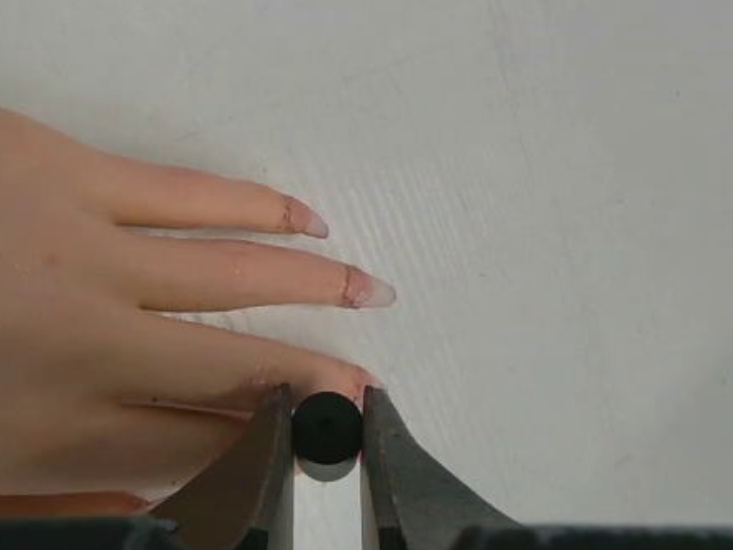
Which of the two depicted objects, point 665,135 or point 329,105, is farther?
point 665,135

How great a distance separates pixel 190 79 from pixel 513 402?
15.0 centimetres

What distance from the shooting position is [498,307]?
229 mm

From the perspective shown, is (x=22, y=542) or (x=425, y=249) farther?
(x=425, y=249)

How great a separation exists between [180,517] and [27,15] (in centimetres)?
12.4

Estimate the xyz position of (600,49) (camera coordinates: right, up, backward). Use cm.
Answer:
(9.1, 8.8, -26.5)

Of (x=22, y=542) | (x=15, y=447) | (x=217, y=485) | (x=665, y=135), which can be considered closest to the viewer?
(x=22, y=542)

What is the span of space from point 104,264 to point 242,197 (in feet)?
0.132

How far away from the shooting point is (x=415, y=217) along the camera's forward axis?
209 mm

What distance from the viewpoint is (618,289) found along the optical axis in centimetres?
26.9

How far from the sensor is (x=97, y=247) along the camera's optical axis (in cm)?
12.3

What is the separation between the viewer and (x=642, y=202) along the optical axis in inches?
11.02

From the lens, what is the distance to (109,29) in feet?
0.512

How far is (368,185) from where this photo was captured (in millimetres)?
199

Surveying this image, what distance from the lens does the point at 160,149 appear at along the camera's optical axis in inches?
6.38

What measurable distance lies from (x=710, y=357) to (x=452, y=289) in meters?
0.165

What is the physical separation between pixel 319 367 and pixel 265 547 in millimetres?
97

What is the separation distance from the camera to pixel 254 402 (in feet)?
0.485

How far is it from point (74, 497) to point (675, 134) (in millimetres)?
277

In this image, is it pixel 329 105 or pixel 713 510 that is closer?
pixel 329 105

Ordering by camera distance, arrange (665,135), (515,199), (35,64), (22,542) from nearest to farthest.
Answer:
(22,542) → (35,64) → (515,199) → (665,135)

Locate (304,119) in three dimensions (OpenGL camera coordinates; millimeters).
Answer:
(-18, 43, -186)

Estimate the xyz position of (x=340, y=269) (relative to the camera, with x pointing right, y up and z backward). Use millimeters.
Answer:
(-7, 1, -178)
